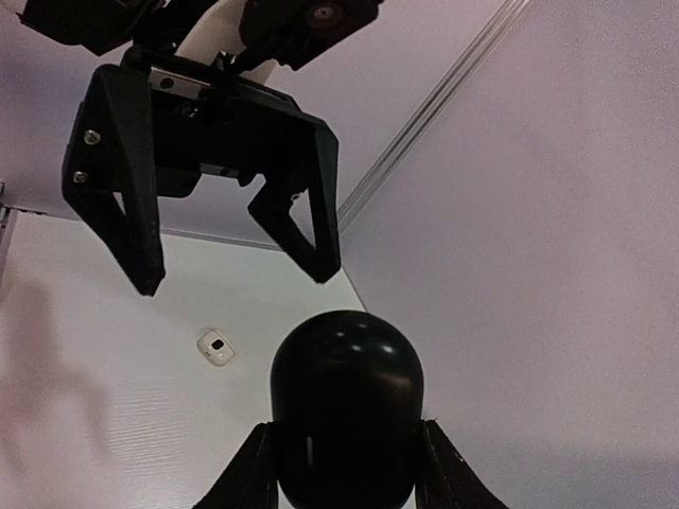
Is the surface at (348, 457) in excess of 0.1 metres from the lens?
no
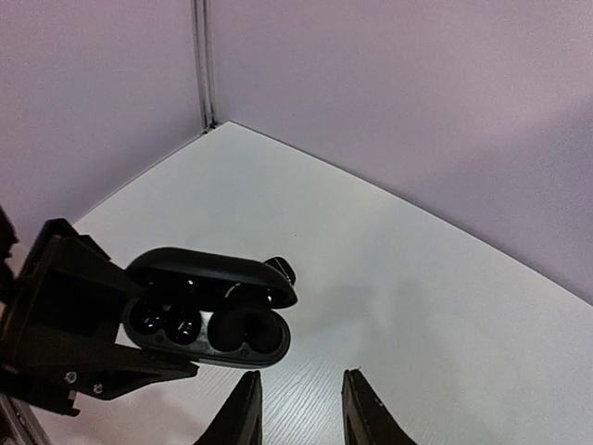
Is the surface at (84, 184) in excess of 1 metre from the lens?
no
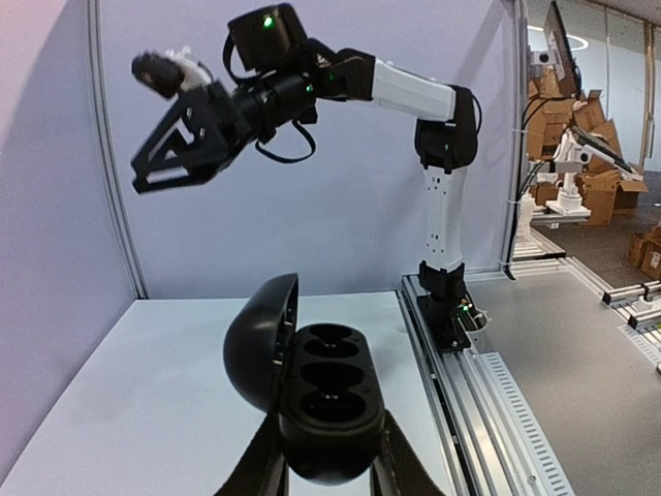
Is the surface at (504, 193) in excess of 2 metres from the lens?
no
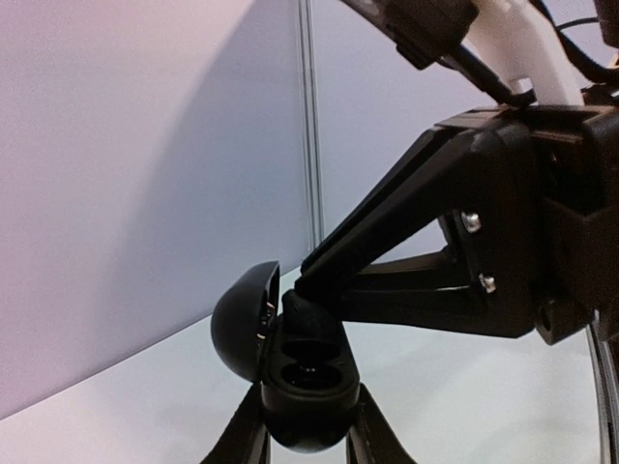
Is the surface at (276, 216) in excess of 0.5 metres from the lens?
yes
